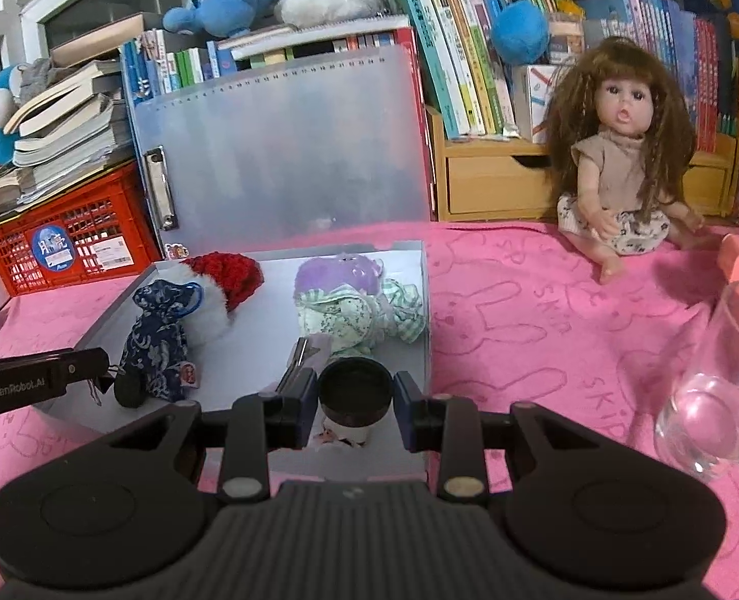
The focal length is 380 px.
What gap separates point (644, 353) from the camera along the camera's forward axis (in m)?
0.231

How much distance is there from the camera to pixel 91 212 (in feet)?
1.288

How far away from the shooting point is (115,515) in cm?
4.2

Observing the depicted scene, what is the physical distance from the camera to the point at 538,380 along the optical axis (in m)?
0.234

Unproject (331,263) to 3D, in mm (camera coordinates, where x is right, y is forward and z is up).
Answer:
(-32, 325, 32)

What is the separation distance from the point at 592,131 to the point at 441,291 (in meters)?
0.243

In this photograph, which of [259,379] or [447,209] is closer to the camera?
[259,379]

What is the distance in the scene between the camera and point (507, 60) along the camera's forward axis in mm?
363

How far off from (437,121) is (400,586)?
0.427 meters

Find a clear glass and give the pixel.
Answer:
[710, 401]

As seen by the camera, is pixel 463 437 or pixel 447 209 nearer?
pixel 463 437

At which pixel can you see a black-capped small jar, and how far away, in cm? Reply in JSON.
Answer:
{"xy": [355, 389], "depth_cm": 14.1}

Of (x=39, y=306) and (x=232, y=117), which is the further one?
(x=39, y=306)

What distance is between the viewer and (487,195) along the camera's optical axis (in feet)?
1.382

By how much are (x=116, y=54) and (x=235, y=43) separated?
0.538 ft

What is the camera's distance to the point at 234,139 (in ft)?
1.224

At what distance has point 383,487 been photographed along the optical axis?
0.058 m

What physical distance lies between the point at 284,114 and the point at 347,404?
1.110 ft

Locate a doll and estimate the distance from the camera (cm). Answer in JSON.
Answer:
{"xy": [624, 167], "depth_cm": 31.2}

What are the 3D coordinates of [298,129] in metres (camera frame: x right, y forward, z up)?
(-0.075, 0.374, 0.183)
